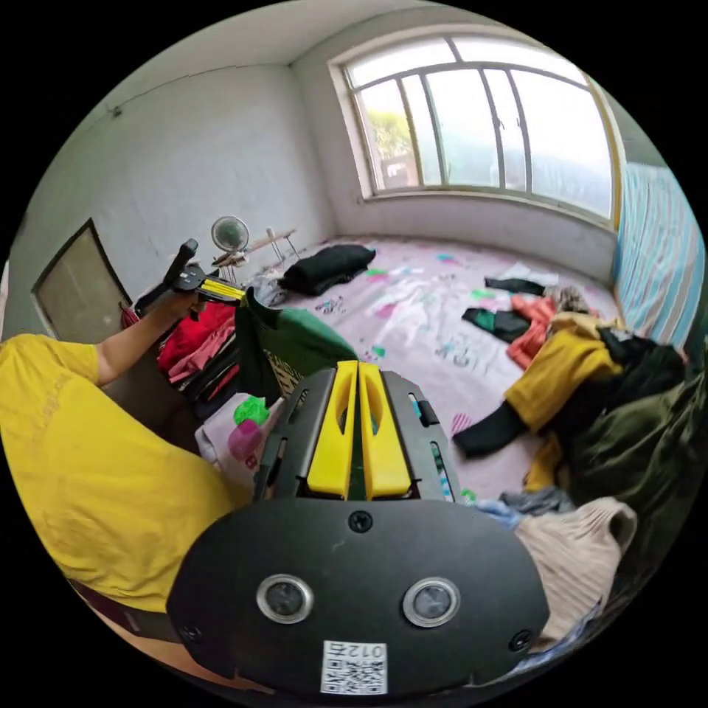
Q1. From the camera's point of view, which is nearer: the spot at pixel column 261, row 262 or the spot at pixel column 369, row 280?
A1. spot at pixel column 369, row 280

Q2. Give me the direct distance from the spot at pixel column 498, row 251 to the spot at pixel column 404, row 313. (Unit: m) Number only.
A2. 1.38

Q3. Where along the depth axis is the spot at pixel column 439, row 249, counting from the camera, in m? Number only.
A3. 1.70

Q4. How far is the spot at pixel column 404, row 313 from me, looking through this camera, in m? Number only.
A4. 1.08

